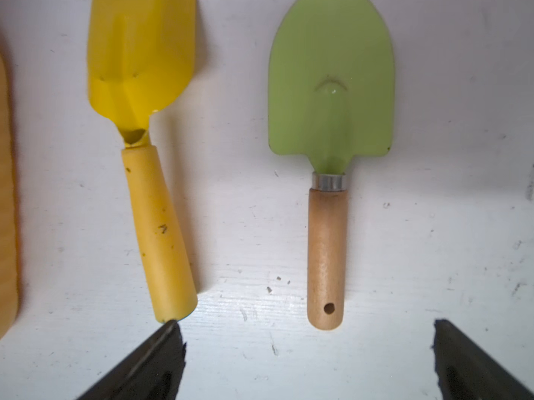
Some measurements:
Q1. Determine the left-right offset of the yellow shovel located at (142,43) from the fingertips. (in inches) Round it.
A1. It's 3 in to the left.

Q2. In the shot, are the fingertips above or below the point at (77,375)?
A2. The fingertips appear above the point at (77,375) in the shot.

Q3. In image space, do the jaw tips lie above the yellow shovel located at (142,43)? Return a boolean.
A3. False.

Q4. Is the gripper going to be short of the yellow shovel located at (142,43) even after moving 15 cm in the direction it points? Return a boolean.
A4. false

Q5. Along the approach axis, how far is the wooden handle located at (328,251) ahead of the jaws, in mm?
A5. Estimated 49 mm.

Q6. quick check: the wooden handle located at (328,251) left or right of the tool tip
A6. Going by the photo, right.

